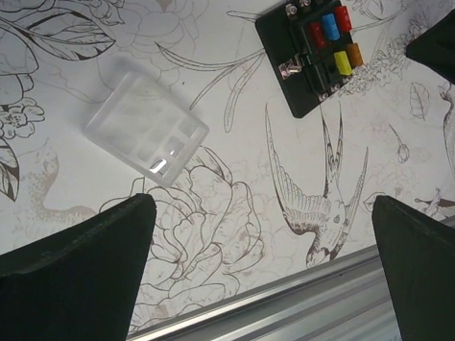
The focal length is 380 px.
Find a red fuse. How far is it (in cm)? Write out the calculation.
Position in the image: (342, 16)
Edge pixels: (339, 7), (347, 32)
Size in pixels = √((347 − 339)² + (32 − 7)²) = 26 px
True size ≈ 1.9 cm
Depth = focal length × true size / size in pixels = 380 × 1.9 / 26 = 27.8 cm
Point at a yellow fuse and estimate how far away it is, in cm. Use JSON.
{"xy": [342, 63], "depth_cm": 29.3}
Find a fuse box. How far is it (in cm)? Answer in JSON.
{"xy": [315, 57], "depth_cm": 28.7}
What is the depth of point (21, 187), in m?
0.209
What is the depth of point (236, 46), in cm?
26.9
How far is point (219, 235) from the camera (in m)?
0.291
